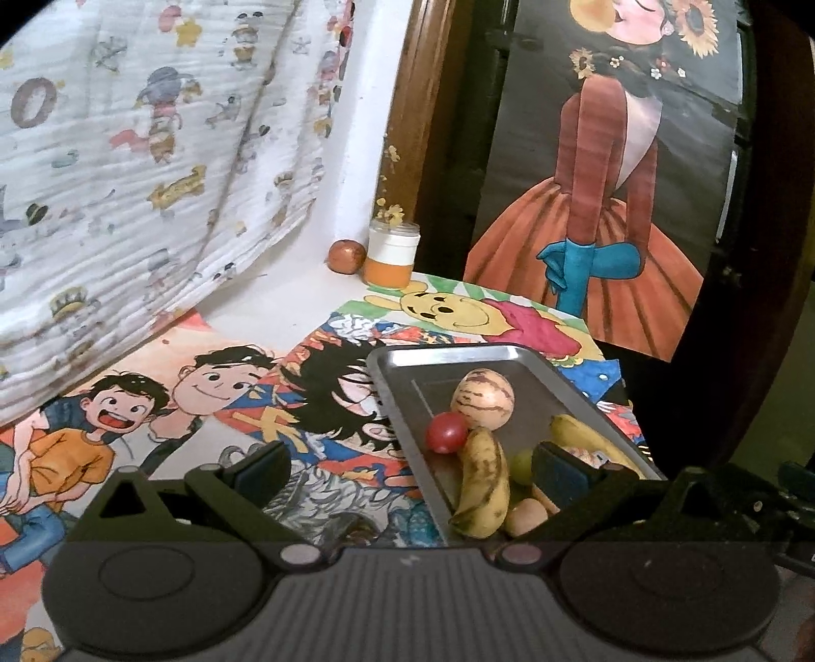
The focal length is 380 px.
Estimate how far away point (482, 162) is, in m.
0.764
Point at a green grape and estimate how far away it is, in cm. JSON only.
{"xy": [521, 466], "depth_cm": 25.3}
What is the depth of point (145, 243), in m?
0.250
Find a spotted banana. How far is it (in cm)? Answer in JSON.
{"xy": [486, 481], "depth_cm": 21.6}
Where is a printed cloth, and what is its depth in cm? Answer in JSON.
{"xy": [127, 178], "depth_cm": 20.6}
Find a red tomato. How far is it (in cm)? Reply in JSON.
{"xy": [447, 432], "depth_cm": 26.8}
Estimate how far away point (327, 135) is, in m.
0.514
